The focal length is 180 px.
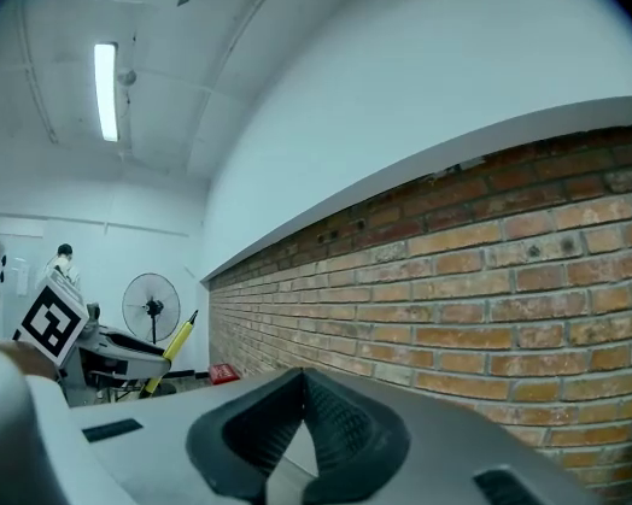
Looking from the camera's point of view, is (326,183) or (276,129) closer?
(326,183)

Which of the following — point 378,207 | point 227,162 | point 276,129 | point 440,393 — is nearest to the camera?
point 440,393

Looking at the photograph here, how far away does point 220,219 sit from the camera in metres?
1.57

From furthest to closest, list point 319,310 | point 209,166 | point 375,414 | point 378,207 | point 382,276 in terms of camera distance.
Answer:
1. point 209,166
2. point 319,310
3. point 378,207
4. point 382,276
5. point 375,414

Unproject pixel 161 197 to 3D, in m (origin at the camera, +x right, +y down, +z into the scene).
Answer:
(-2.202, -0.858, 2.106)

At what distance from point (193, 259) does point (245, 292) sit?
158.4 cm

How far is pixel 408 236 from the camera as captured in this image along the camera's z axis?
18.74 inches

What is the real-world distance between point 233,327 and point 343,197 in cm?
134.9

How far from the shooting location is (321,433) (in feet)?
0.24

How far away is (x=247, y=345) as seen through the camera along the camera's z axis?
1.08 metres

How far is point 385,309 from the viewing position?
0.48 m

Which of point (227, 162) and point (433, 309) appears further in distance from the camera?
point (227, 162)

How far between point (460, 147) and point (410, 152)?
10.9cm

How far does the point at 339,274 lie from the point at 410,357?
1.132ft

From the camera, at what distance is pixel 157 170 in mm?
2120

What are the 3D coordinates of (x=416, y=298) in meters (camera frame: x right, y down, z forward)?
(0.260, 0.113, 0.427)

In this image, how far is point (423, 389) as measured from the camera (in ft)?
1.14

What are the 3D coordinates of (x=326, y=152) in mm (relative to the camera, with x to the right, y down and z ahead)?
(35, -333, 575)

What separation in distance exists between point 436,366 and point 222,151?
2875 millimetres

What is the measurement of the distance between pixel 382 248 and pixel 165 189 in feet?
9.97

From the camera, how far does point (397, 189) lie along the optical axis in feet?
1.71

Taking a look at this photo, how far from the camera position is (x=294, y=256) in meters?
0.85

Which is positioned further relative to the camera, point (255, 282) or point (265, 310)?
point (255, 282)
